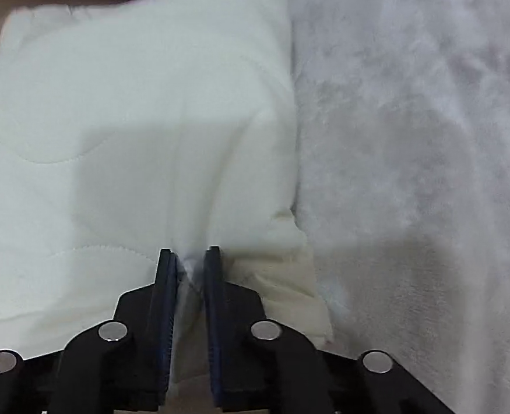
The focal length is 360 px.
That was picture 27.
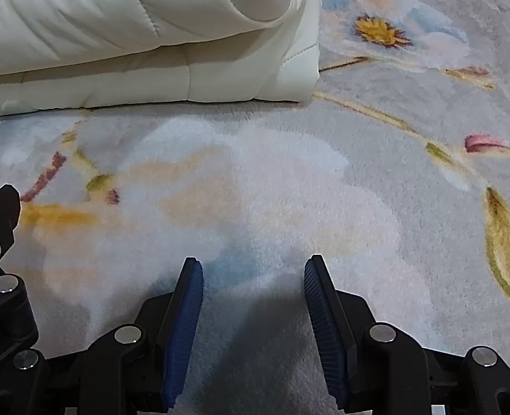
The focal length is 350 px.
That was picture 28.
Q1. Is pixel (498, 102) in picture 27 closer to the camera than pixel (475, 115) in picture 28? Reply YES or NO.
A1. YES

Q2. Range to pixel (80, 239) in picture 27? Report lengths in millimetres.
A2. 143 mm

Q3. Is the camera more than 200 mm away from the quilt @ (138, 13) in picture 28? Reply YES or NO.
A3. NO

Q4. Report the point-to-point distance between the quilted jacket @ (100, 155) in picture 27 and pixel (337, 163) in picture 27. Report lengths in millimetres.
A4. 105 mm

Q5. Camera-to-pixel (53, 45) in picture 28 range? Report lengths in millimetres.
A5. 126 mm

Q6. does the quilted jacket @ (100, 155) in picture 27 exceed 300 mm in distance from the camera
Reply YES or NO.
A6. NO

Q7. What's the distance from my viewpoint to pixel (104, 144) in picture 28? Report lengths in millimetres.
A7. 164 mm

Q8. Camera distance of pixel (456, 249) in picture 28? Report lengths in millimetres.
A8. 132 mm

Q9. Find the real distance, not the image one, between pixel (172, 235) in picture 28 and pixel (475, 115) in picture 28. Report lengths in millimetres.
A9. 206 mm

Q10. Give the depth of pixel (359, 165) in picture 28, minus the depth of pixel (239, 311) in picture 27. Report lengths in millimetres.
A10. 68 mm

